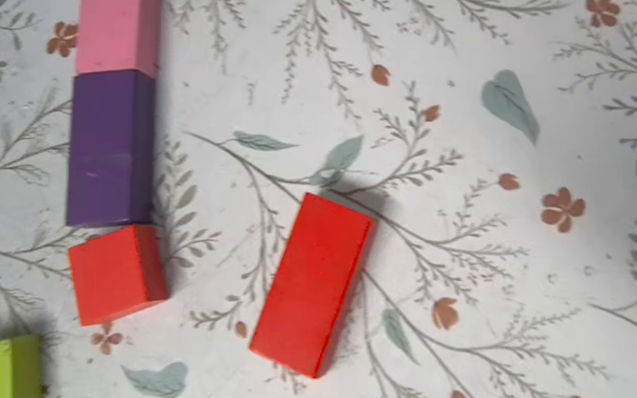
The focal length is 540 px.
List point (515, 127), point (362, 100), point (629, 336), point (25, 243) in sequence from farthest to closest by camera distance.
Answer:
point (25, 243), point (362, 100), point (515, 127), point (629, 336)

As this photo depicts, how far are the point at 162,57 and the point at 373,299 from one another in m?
0.140

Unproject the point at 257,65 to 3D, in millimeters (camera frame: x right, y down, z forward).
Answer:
(-24, -56, 247)

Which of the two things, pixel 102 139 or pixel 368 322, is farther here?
pixel 102 139

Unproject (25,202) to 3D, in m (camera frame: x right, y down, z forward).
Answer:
(-0.123, 0.000, 0.270)

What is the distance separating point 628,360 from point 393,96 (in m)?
0.135

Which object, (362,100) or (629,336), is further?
(362,100)

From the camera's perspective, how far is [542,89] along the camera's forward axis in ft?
0.681

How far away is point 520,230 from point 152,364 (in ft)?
0.518

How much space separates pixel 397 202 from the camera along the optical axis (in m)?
0.220

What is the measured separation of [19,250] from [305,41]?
5.88 inches

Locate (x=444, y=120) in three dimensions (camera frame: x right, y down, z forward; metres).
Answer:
(0.053, -0.031, 0.219)

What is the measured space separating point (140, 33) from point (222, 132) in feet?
0.172

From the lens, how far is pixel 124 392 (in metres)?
0.244

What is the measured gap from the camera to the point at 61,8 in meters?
0.279

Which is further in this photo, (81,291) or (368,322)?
(81,291)

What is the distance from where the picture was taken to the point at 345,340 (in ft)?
0.720

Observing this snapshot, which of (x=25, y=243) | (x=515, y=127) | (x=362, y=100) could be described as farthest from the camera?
(x=25, y=243)

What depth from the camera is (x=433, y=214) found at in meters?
0.215

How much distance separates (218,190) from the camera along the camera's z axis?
244mm

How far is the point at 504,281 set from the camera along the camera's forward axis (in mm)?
203

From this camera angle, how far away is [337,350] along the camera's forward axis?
220mm

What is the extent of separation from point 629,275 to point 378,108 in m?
0.120
